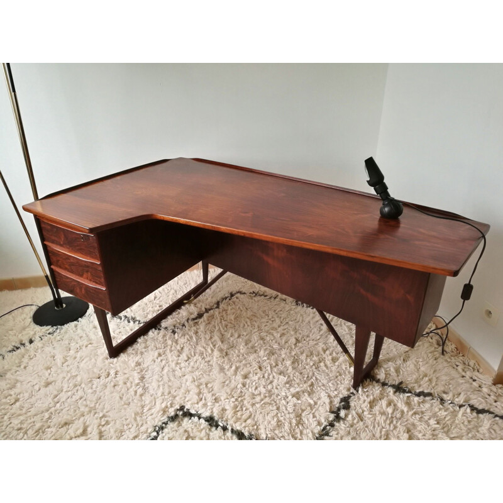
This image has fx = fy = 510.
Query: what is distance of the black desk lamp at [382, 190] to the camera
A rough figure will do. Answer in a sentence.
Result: The image puts the black desk lamp at [382, 190] at a depth of 1.7m.
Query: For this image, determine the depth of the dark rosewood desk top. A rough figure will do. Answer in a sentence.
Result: From the viewpoint of this photo, the dark rosewood desk top is 1.7m away.
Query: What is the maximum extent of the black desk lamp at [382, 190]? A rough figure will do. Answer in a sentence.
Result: Lengthwise, the black desk lamp at [382, 190] comes in at around 0.2m.
